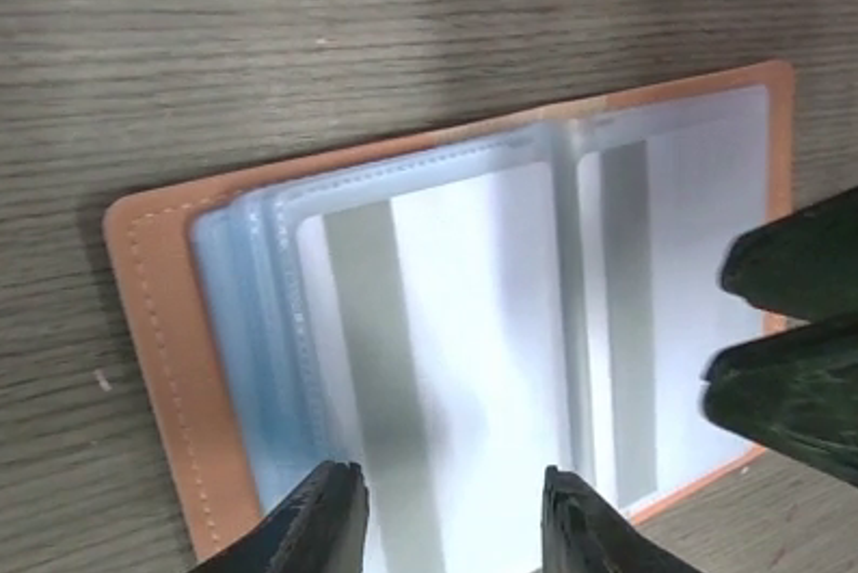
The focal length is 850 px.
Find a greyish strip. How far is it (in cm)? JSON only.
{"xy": [364, 249], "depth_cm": 15.0}
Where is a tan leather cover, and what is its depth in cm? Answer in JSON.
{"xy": [148, 225], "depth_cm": 13.2}
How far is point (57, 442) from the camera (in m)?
0.138
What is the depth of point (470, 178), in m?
0.157
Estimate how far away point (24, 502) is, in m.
0.138
